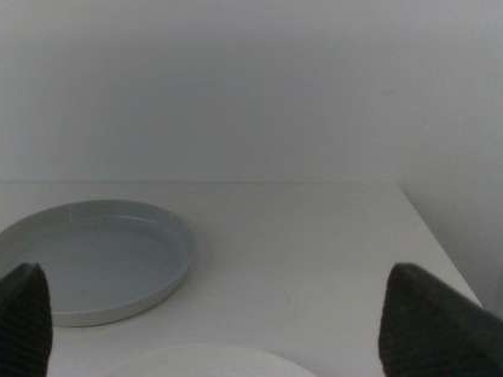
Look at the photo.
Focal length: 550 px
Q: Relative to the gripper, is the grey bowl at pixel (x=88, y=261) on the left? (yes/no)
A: yes
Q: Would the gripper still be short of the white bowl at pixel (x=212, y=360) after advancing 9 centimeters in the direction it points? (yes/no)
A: yes
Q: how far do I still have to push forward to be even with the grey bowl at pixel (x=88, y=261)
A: 13.4 inches
